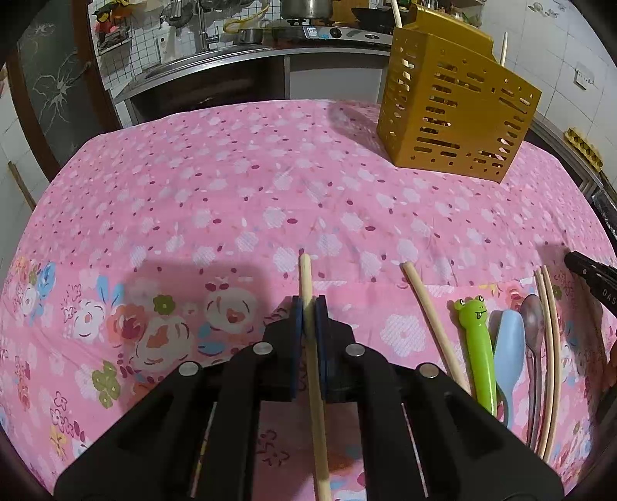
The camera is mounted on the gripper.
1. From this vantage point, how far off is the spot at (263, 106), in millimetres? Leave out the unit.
278
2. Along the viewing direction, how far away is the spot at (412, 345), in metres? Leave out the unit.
0.113
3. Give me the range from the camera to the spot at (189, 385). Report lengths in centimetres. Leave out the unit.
5.4
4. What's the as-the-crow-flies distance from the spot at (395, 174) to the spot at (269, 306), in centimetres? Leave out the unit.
15.5
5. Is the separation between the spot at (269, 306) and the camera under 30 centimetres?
Yes
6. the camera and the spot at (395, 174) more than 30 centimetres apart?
No
